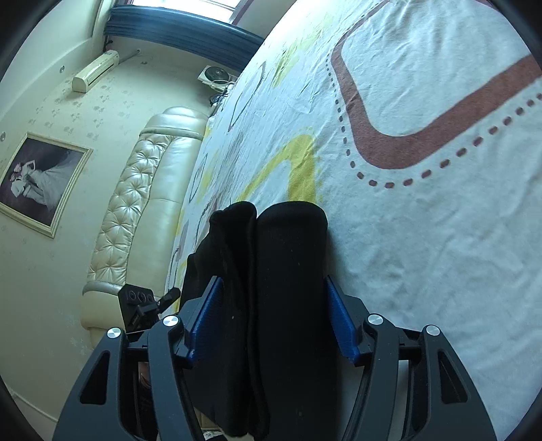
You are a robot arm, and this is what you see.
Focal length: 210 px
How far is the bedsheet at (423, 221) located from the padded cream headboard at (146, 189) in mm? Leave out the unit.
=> 1434
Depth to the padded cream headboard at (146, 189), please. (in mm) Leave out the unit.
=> 1165
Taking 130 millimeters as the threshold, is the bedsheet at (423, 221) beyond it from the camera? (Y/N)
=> N
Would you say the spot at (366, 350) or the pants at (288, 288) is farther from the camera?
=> pants at (288, 288)
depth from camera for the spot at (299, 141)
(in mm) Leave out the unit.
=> 200
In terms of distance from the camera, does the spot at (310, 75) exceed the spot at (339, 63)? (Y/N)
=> Y
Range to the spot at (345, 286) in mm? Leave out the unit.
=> 113
